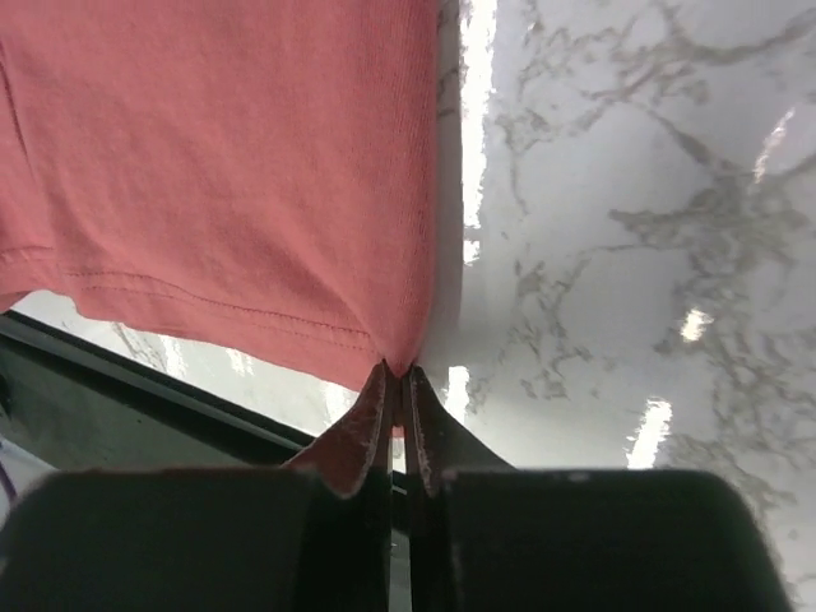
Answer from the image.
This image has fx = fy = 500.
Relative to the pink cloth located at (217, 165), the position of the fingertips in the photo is lower.
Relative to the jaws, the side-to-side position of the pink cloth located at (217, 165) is 53 mm to the left.
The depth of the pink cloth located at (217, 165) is 145 mm.
